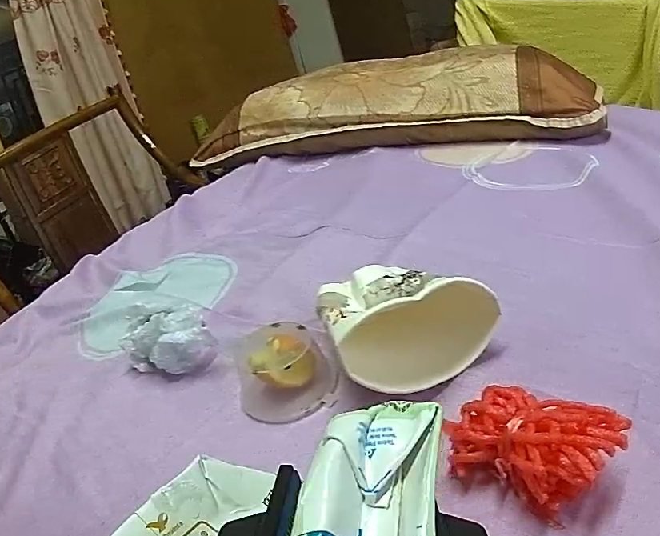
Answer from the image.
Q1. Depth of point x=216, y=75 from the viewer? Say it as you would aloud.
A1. two hundred twenty-four centimetres

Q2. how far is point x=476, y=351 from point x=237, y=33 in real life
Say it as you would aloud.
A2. two hundred forty-seven centimetres

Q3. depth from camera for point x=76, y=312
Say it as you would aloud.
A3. forty-four centimetres

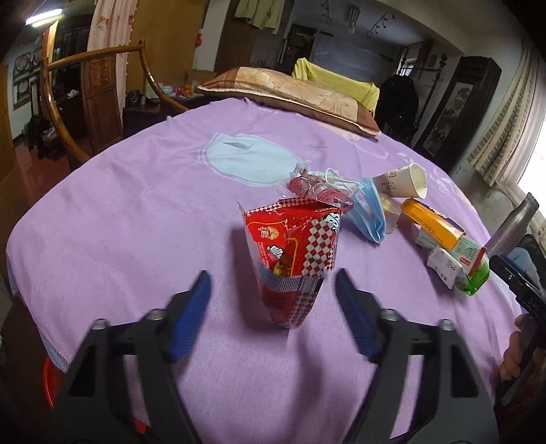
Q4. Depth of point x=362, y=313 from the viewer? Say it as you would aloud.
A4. eight centimetres

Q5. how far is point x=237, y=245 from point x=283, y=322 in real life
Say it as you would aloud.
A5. eight centimetres

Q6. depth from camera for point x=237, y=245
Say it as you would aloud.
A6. eighteen centimetres

